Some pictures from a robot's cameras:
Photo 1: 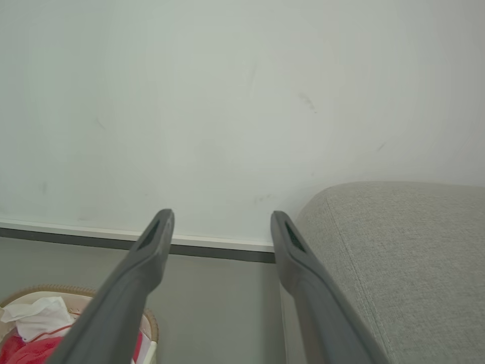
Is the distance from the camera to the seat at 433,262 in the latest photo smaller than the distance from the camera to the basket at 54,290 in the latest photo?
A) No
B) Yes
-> B
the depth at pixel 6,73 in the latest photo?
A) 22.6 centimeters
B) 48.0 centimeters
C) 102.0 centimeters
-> B
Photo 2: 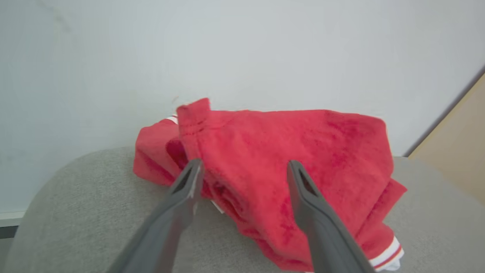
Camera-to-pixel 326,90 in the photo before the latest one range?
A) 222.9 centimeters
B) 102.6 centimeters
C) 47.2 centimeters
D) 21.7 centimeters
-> C
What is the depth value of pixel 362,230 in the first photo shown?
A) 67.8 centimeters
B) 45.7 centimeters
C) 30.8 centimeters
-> C
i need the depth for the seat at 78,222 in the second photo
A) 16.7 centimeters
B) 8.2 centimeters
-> A
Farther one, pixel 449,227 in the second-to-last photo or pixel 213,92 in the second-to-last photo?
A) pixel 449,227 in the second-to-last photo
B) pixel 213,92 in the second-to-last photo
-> B
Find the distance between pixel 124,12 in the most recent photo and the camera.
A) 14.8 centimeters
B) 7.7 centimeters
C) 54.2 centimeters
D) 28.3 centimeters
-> D
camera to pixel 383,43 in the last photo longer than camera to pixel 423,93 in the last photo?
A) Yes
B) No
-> B
